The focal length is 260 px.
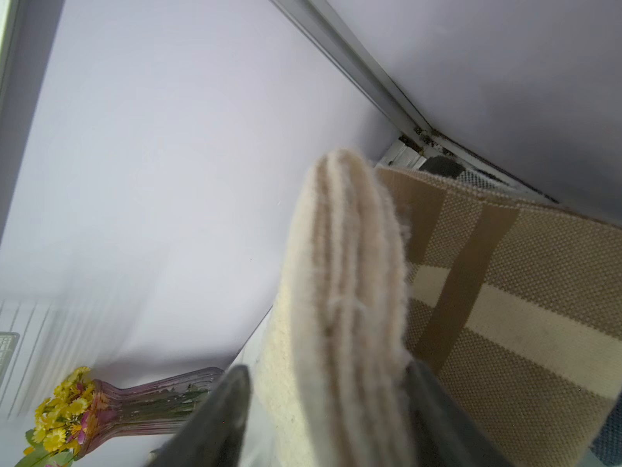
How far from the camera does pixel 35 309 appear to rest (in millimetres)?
354

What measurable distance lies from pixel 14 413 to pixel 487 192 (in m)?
0.718

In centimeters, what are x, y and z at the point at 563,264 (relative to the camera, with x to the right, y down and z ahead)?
(15.3, 1.7, 15.0)

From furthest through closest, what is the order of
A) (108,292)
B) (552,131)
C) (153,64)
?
(108,292), (153,64), (552,131)

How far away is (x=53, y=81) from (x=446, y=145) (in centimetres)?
44.0

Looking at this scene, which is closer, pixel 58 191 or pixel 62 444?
pixel 58 191

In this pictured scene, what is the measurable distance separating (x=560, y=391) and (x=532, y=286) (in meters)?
0.059

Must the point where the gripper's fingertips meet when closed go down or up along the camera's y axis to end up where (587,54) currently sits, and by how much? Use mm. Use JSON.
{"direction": "up", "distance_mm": 120}

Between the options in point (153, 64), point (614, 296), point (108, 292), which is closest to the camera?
point (614, 296)

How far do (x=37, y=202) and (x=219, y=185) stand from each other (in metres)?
0.178

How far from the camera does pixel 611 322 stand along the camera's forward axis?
0.141m

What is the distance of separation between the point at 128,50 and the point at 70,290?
0.953ft

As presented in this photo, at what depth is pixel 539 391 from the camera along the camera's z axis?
157mm

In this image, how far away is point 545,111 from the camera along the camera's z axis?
154 millimetres

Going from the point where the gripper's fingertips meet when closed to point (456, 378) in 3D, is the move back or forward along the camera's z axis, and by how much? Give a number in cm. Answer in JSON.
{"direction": "forward", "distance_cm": 8.8}

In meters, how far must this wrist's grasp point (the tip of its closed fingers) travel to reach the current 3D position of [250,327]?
0.499

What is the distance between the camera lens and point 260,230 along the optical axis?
0.420 metres

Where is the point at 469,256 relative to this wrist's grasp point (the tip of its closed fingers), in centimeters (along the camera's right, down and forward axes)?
(10.3, -3.5, 7.8)

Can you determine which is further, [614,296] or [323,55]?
[323,55]

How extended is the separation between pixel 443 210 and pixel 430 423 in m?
0.130

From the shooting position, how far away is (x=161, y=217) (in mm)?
346

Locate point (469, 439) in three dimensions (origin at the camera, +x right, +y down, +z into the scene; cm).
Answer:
(3.7, 4.5, 6.0)

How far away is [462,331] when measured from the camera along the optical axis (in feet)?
0.595

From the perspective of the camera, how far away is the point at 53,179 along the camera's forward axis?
27.6cm

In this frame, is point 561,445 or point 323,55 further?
point 323,55

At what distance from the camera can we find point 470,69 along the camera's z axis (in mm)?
175

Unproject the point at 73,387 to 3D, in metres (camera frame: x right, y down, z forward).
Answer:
(-0.365, 0.222, 0.424)
